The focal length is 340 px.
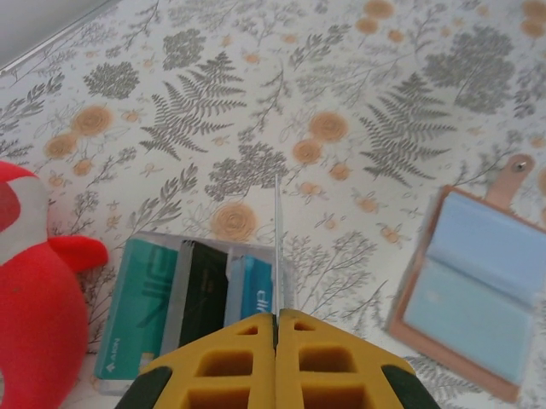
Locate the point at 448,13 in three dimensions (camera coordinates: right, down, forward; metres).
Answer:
(0.241, -0.259, 0.448)

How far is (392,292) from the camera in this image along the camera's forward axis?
286mm

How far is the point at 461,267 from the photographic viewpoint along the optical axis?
0.286m

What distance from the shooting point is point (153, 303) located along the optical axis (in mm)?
224

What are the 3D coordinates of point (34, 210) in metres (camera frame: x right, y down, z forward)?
(-0.179, 0.005, 0.254)

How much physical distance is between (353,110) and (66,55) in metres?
0.343

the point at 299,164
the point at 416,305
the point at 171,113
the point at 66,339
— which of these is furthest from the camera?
the point at 171,113

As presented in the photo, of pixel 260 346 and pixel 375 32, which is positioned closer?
pixel 260 346

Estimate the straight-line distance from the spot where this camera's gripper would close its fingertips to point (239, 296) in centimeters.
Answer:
14.2

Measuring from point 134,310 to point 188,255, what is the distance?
1.90 inches

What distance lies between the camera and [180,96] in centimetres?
37.2

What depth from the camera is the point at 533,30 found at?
0.437m

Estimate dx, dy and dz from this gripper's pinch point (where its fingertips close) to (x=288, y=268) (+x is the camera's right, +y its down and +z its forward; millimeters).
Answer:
(15, 21, 198)

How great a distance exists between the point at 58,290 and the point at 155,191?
0.396 ft

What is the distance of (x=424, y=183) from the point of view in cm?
33.3

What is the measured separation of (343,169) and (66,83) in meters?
0.323

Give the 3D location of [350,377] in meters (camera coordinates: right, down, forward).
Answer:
(0.014, 0.031, 0.059)

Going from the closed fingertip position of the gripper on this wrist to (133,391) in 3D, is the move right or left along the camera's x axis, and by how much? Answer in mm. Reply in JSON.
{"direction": "left", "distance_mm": 25}

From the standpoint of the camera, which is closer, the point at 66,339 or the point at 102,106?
the point at 66,339

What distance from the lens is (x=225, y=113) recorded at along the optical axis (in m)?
0.364

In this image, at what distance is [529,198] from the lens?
0.329 metres

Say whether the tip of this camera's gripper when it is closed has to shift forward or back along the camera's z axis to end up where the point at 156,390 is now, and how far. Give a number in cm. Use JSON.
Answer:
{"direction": "back", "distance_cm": 3.7}

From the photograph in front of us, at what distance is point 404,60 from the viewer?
406 mm

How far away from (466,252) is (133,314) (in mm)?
272

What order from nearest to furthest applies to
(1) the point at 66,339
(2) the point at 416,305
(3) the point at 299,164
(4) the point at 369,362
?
(4) the point at 369,362 → (1) the point at 66,339 → (2) the point at 416,305 → (3) the point at 299,164

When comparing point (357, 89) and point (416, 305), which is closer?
point (416, 305)

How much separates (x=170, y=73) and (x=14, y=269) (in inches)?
10.33
